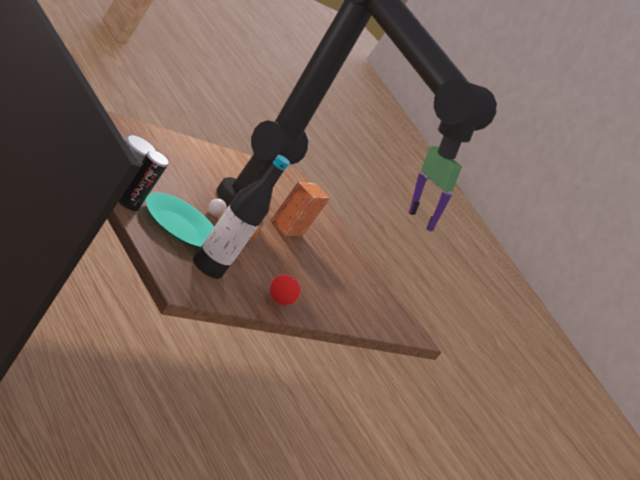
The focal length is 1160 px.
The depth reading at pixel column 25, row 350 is 301 cm.
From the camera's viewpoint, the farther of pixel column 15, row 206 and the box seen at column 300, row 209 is the box seen at column 300, row 209.
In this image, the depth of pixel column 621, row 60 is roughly 608 cm.
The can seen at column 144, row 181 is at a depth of 247 cm.
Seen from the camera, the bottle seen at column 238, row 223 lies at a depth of 243 cm.
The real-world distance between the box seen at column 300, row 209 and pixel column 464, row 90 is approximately 63 cm.
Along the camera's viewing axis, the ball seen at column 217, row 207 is 272 cm out.
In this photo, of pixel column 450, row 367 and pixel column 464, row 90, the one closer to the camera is pixel column 464, row 90.
